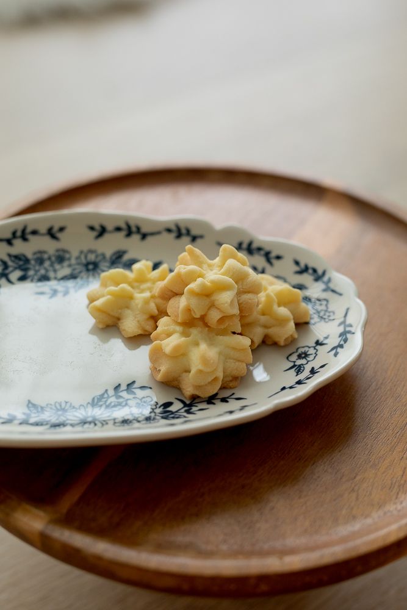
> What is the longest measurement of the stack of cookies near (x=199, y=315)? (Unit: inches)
3.4 in
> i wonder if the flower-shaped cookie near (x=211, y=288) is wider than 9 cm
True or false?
False
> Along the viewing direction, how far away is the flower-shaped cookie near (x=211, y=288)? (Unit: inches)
16.1 in
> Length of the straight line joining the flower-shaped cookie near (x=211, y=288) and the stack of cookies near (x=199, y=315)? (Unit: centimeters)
1.2 cm
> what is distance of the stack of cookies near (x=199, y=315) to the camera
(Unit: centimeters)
41.1 cm
